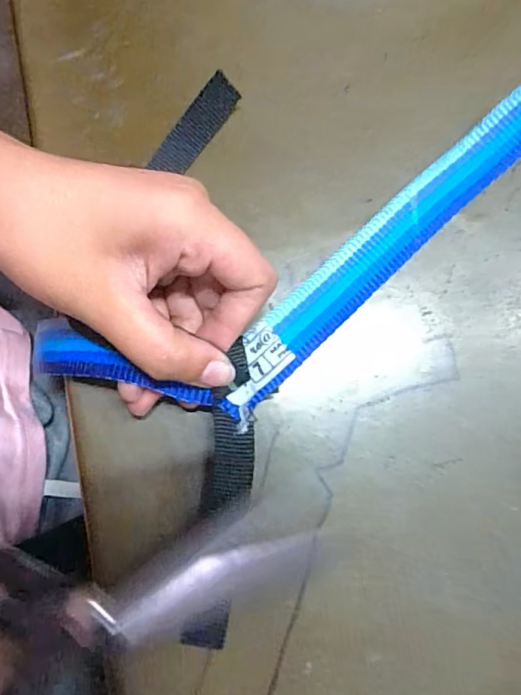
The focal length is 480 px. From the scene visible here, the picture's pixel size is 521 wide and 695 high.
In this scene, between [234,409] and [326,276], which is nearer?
[234,409]

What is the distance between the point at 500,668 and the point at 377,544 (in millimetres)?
65

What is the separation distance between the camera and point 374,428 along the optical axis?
209mm

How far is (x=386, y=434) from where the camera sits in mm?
209

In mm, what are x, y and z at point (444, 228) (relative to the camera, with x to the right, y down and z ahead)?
(85, -55, 223)

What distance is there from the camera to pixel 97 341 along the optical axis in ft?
0.624

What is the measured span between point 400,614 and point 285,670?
0.050m

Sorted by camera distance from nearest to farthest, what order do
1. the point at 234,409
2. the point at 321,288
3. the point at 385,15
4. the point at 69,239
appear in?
1. the point at 69,239
2. the point at 234,409
3. the point at 321,288
4. the point at 385,15

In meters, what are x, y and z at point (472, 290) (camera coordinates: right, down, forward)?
(0.096, -0.026, 0.220)

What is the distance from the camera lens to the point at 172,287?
0.192 m

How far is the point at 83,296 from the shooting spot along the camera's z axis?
15.8 cm

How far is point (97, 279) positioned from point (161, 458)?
8.6 centimetres

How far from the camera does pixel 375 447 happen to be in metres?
0.208

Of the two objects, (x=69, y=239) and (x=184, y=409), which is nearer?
(x=69, y=239)

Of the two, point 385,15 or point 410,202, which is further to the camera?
point 385,15

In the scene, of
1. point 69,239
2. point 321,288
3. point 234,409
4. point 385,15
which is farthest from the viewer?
point 385,15

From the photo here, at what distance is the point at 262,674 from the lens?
193mm

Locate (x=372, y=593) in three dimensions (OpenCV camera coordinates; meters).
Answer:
(0.044, 0.097, 0.197)

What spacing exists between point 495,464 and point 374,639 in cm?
8.6

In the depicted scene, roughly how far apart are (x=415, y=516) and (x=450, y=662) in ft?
0.181

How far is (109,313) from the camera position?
16.0 cm

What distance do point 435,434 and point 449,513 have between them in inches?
1.26

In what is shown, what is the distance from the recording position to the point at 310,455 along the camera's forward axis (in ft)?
0.671
